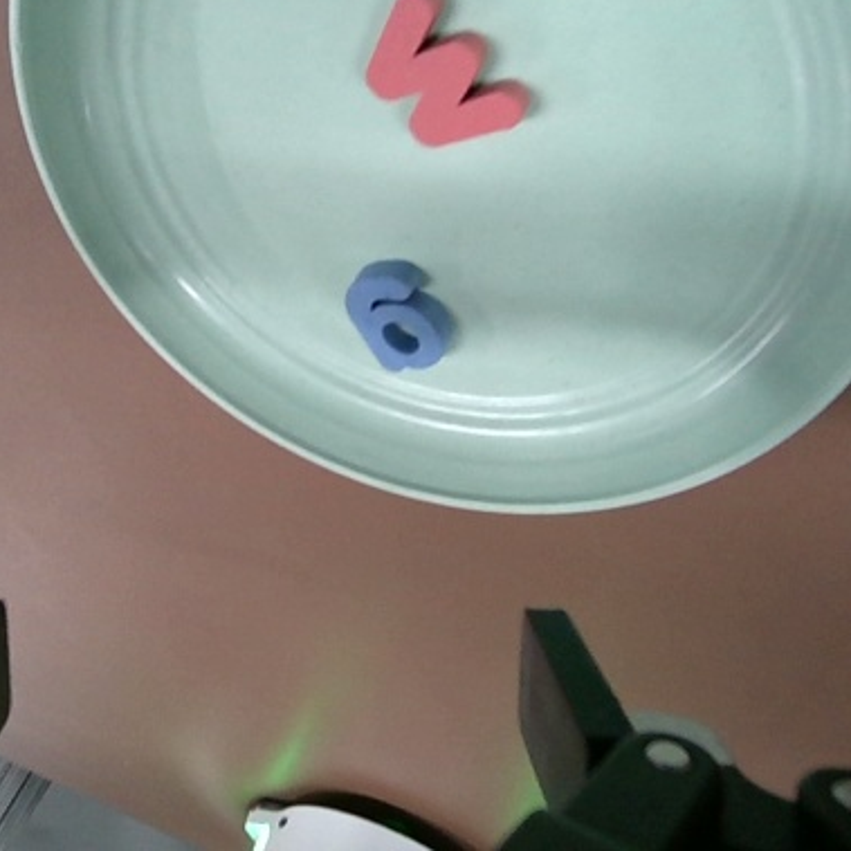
**Question:** How much approach distance remains between the fingertips and the pale mint-green plastic plate located at (670,261)?
**Answer:** Looks like 1.6 inches.

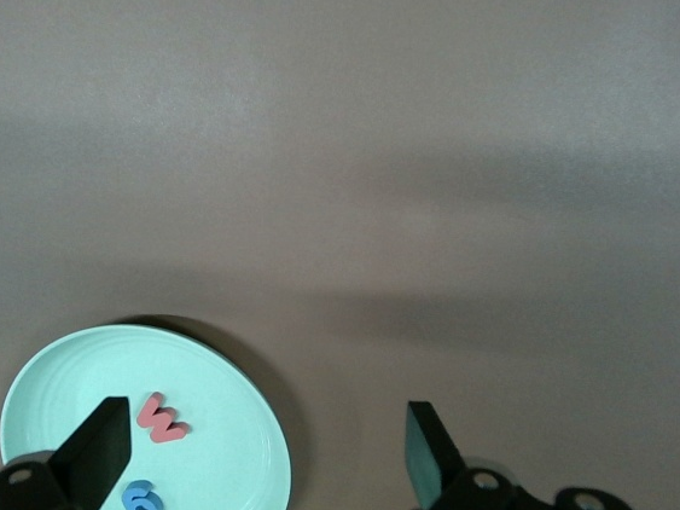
**Question:** How much approach distance remains between the fingertips and the pale mint-green plastic plate located at (224,477)?
**Answer:** Looks like 6.2 inches.

